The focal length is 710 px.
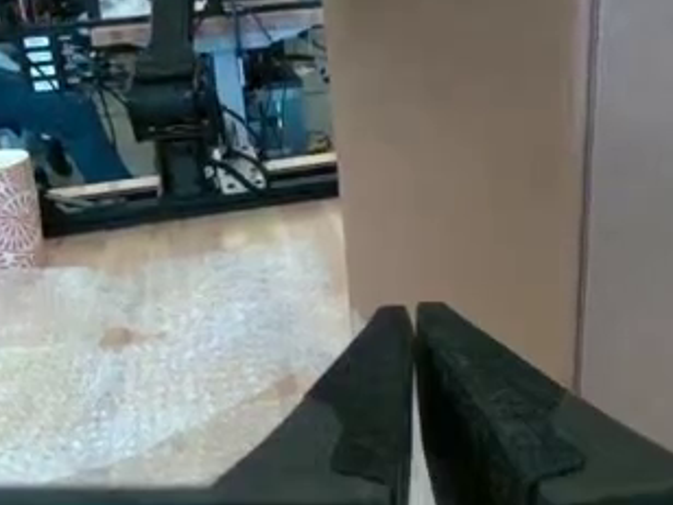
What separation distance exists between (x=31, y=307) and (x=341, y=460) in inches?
21.47

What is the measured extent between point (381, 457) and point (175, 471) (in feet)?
1.062

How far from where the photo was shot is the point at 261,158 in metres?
0.776

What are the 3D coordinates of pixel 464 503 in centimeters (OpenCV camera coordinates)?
(1.4, 2.7, 7.7)

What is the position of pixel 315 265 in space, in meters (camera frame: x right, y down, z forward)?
(-0.017, 0.010, 0.579)

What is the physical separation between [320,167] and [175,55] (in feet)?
0.652

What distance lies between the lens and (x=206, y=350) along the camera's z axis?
0.470 meters

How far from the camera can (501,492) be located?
6.6 cm

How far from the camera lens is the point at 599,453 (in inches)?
2.50

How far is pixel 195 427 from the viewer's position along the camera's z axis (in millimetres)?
394

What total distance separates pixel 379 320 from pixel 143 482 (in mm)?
297

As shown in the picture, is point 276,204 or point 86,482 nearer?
point 86,482

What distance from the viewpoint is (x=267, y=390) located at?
1.383 feet

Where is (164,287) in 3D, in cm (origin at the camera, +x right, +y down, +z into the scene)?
(-13.6, 2.7, 56.7)

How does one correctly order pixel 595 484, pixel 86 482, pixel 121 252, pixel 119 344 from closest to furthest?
pixel 595 484 < pixel 86 482 < pixel 119 344 < pixel 121 252

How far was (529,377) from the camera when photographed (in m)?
0.081

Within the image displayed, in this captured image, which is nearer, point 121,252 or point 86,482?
point 86,482

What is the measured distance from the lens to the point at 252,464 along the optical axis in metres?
0.062

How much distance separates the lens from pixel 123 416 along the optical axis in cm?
41.0

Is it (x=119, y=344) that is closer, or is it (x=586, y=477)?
(x=586, y=477)

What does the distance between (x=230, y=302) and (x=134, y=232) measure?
206mm

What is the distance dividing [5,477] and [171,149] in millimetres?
420

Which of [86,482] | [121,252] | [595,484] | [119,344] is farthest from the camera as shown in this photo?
[121,252]
